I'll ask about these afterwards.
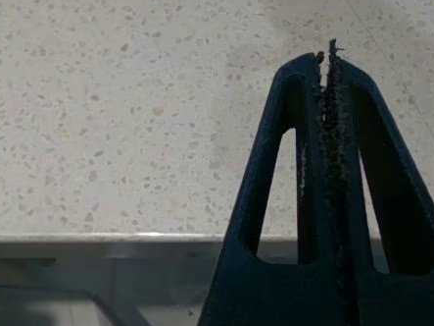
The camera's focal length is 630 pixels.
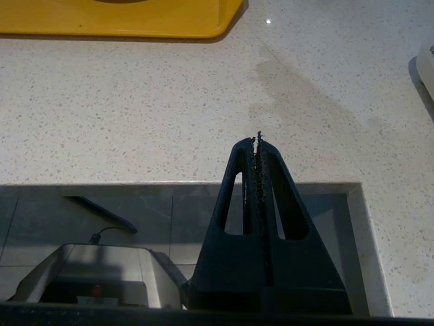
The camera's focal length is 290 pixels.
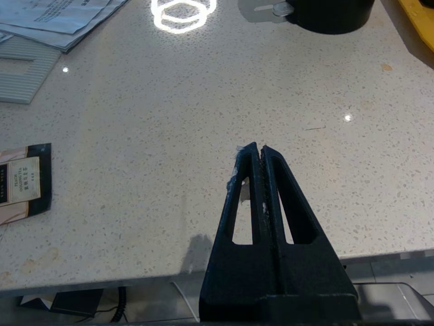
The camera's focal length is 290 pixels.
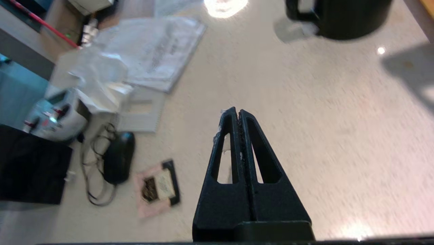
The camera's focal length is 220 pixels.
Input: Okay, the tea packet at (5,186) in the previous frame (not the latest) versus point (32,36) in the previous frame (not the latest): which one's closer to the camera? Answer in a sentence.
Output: It's the tea packet at (5,186) in the previous frame (not the latest).
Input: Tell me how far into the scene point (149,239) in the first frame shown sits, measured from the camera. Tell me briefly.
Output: Close to 0.281 meters.
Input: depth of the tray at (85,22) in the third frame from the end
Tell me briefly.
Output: Looks like 0.376 meters.
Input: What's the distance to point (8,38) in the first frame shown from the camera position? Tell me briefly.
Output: Maybe 0.314 meters.
